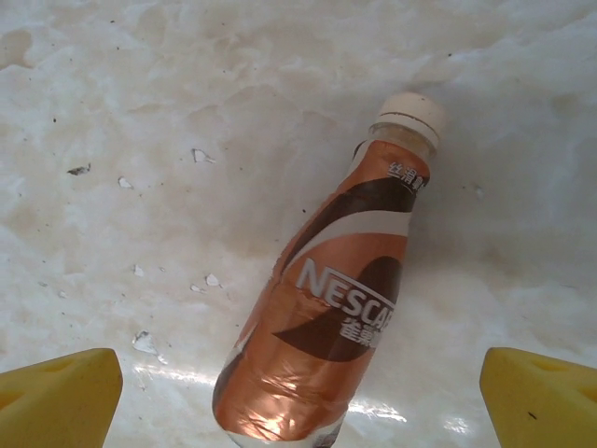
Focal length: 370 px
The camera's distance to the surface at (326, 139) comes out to 20.0 cm.
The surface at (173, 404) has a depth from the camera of 21.0 cm.
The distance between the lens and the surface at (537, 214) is 17.9 cm.
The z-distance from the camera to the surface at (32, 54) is 24.0 cm.
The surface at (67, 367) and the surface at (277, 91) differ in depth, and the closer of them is the surface at (67, 367).
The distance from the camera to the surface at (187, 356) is 21.0 cm.
